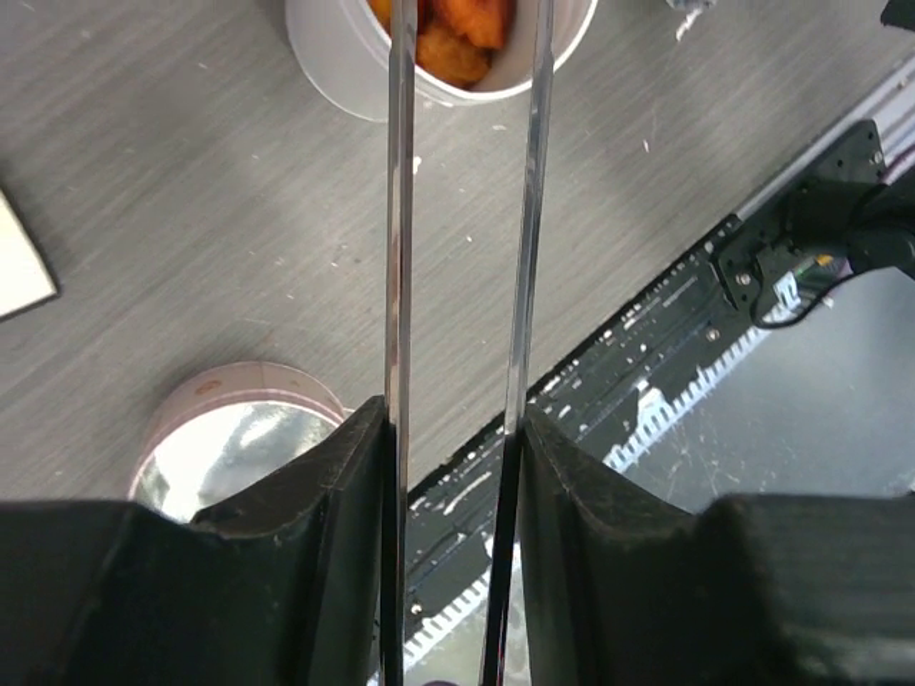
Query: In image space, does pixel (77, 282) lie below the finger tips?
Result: no
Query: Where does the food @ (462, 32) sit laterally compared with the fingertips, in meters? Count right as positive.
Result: 0.003
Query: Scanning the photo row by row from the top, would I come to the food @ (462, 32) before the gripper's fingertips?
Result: yes
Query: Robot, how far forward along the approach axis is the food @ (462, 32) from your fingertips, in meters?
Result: 0.216
